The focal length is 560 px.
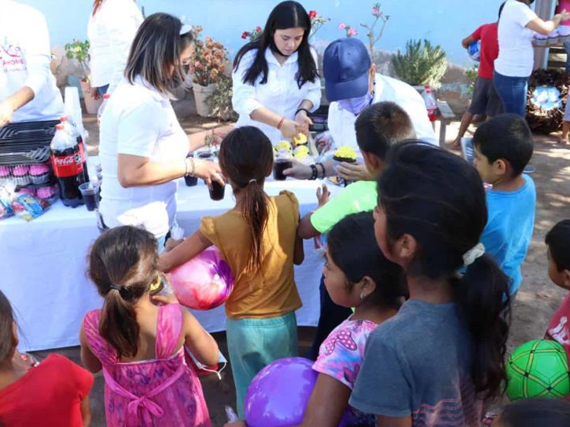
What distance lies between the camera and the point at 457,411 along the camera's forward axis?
1.27 meters

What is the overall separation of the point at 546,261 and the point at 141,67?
3206 millimetres

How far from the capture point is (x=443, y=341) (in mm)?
1212

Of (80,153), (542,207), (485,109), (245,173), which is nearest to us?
(245,173)

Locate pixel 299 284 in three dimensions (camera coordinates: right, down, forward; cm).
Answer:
(8, 40, 318)

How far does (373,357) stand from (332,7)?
660 cm

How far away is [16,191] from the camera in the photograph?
299 centimetres

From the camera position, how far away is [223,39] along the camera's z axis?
7.38 m

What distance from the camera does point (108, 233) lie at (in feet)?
5.80

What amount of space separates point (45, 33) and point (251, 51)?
4.25 feet

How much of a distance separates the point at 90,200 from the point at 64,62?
5.76m

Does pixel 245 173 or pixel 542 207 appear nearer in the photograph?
pixel 245 173

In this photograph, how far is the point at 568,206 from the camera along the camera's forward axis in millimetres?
4944

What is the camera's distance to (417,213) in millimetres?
1197

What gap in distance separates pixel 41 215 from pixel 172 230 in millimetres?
733

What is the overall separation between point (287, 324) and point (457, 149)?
481 cm

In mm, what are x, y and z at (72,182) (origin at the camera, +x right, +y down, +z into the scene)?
(-1113, -163, 2960)

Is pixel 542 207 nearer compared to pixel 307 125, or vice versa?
pixel 307 125

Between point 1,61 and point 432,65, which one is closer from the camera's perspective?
point 1,61

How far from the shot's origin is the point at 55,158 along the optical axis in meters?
2.85

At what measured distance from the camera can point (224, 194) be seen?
3.03 meters

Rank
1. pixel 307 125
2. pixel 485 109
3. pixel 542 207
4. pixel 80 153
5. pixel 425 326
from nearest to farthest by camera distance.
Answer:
pixel 425 326, pixel 80 153, pixel 307 125, pixel 542 207, pixel 485 109

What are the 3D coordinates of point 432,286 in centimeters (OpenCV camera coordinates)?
(33, 17, 126)
